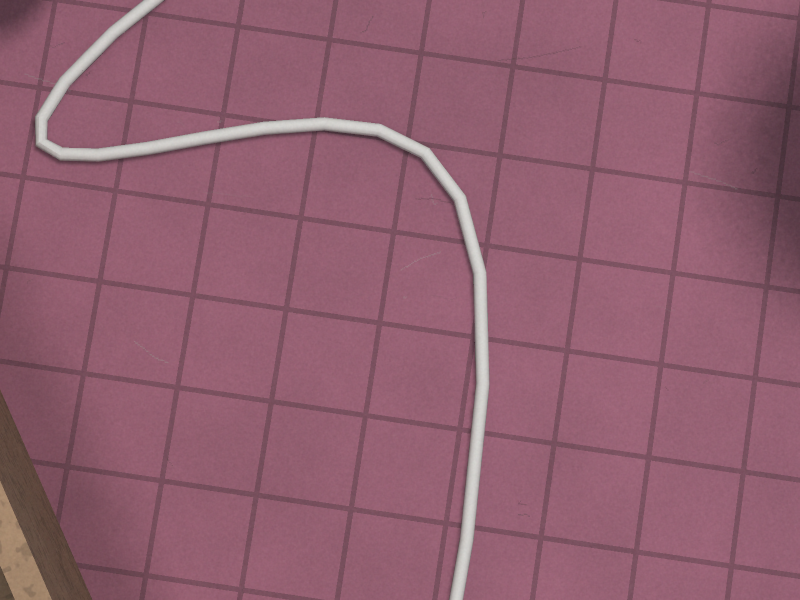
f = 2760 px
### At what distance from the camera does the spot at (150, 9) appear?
From the lens, the spot at (150, 9) is about 63.9 centimetres away.

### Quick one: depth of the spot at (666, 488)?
The estimated depth of the spot at (666, 488) from the camera is 62.0 centimetres.

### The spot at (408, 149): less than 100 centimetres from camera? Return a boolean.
True

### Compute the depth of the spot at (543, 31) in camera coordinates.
The spot at (543, 31) is at a depth of 64.1 centimetres.

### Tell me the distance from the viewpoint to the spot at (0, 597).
The camera depth at the spot at (0, 597) is 61.1 centimetres.

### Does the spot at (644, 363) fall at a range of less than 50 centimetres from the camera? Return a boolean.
False

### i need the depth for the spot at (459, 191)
The spot at (459, 191) appears at a camera distance of 63.1 centimetres.

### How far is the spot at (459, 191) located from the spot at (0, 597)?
A straight line from the spot at (459, 191) to the spot at (0, 597) would be 13.8 centimetres long.

